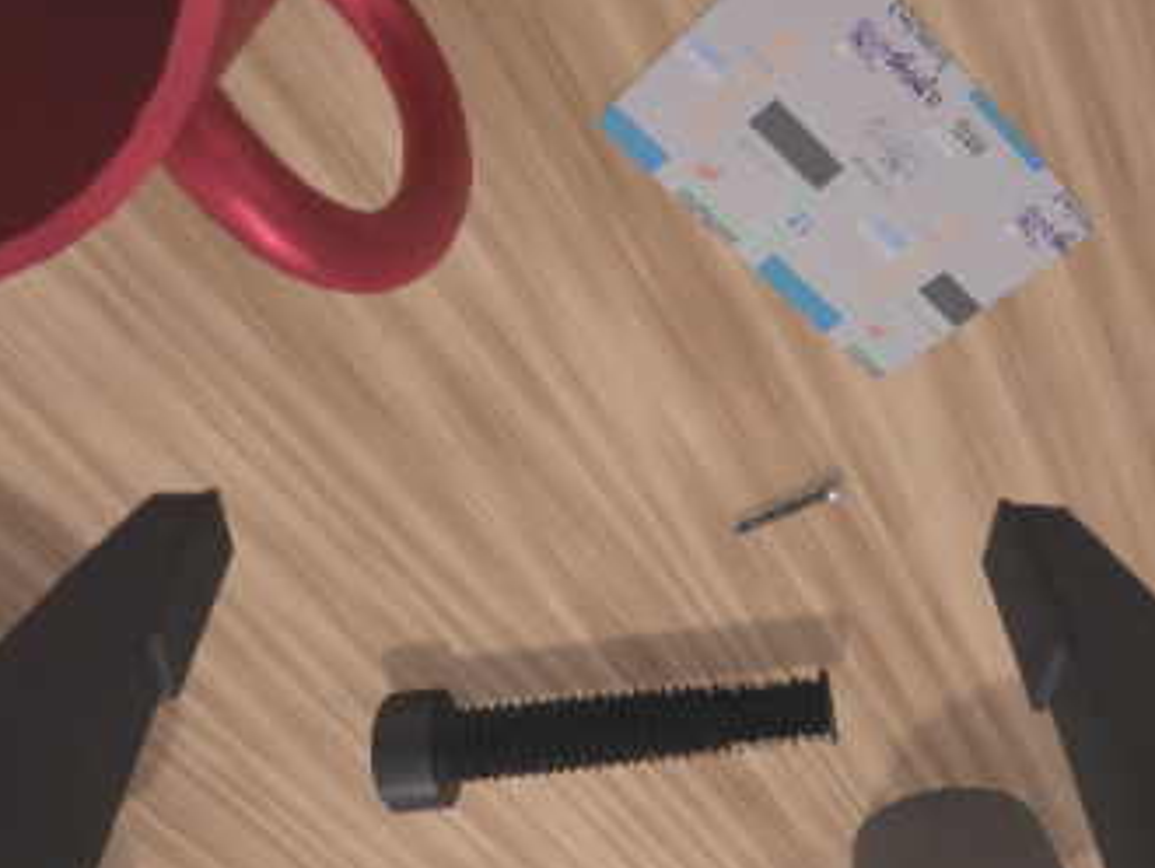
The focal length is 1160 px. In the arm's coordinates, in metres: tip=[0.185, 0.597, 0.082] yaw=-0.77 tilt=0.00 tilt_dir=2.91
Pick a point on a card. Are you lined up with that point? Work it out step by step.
Card: at (845, 152)
Spot straight below the gripper: (614, 179)
Gap right in the image: about 0.044 m
Gap up in the image: about 0.006 m
Image right, in the arm's axes = (cos(yaw), sin(yaw)) = (cos(-0.77), sin(-0.77)) = (0.718, -0.696)
Image up, in the arm's axes = (-sin(yaw), cos(yaw)) = (0.696, 0.718)
Move = gap right * image right + gap up * image up = 0.044 * (0.718, -0.696) + 0.006 * (0.696, 0.718) = (0.036, -0.026) m
New position = tip + move = (0.185, 0.597) + (0.036, -0.026) = (0.221, 0.571) m
Distance to move = sqrt(0.036^2 + (-0.026)^2) = 0.044 m
Lined up (within 0.02 m)? 0.044 >= 0.02, so no
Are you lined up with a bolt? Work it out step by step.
Bolt: at (796, 505)
Spot straight below the gripper: (614, 179)
Gap right in the image: about 0.045 m
Gap up in the image: about -0.081 m
Image right, in the arm's axes = (cos(yaw), sin(yaw)) = (cos(-0.77), sin(-0.77)) = (0.718, -0.696)
Image up, in the arm's axes = (-sin(yaw), cos(yaw)) = (0.696, 0.718)
Move = gap right * image right + gap up * image up = 0.045 * (0.718, -0.696) + (-0.081) * (0.696, 0.718) = (-0.024, -0.089) m
New position = tip + move = (0.185, 0.597) + (-0.024, -0.089) = (0.161, 0.508) m
Distance to move = sqrt((-0.024)^2 + (-0.089)^2) = 0.092 m
Lined up (within 0.02 m)? 0.092 >= 0.02, so no
